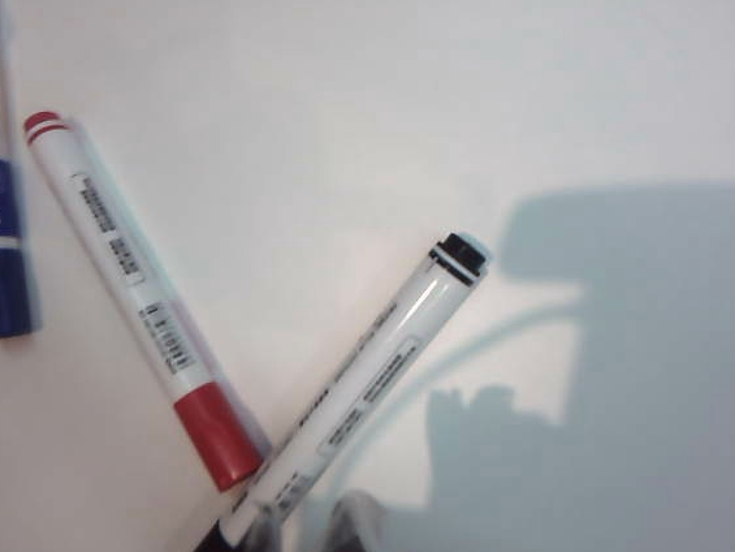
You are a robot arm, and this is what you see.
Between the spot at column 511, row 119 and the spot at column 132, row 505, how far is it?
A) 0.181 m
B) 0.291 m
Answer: A)
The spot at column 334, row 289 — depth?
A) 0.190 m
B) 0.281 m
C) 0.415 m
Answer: A)
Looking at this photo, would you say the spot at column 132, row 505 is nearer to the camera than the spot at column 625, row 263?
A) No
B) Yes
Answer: A)
